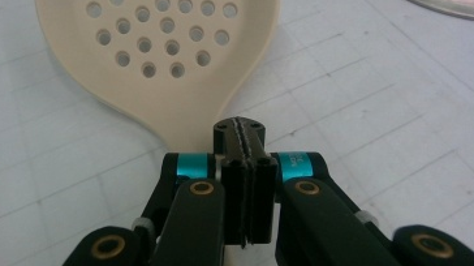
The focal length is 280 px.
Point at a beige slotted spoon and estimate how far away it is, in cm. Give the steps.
Pixel: (158, 38)
Endpoints: (61, 63), (257, 63)
Apparent span = 257 - 61 = 196 px
Real span ~ 7.2 cm
Distance from the camera = focal length * real span / apparent span = 280 * 7.2 / 196 = 10.3 cm
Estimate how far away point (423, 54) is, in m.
0.148
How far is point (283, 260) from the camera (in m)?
0.072
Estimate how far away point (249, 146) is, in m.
0.081
